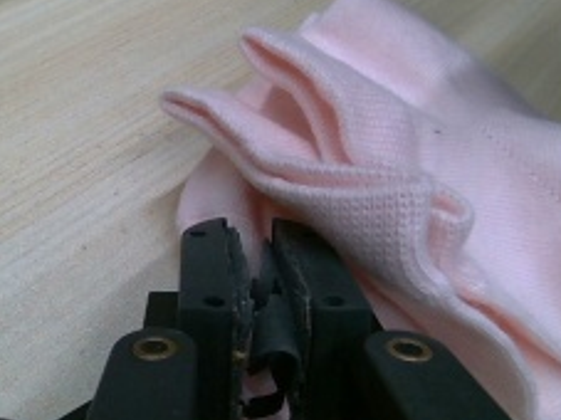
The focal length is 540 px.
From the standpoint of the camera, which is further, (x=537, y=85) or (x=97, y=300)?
(x=537, y=85)

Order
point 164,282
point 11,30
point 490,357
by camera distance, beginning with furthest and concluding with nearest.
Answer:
point 11,30
point 164,282
point 490,357

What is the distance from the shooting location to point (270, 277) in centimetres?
9.1

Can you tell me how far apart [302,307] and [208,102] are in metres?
0.042

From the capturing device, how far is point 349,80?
9.4cm

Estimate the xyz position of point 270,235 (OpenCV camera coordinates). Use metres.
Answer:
(-0.002, 0.005, 0.098)

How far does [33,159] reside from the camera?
0.395ft

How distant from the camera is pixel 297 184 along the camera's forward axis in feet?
0.304

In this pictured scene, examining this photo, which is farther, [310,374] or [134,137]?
[134,137]

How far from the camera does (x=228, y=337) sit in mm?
73

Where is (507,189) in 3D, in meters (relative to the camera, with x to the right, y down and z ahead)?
(0.040, -0.004, 0.103)

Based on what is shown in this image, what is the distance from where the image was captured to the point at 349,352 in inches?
2.92

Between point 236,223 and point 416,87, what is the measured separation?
4.9cm

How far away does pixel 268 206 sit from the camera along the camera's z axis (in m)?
0.101

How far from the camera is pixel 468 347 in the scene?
91 mm

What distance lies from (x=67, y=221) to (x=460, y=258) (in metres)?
0.079

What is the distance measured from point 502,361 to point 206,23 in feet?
0.409

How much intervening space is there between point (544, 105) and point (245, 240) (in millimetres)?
130

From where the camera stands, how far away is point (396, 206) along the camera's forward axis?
8.4 centimetres

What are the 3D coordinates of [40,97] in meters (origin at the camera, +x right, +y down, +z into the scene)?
(-0.061, -0.029, 0.131)

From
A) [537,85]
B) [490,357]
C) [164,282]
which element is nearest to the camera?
[490,357]

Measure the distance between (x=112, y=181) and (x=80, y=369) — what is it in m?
0.046

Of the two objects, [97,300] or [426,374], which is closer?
[426,374]
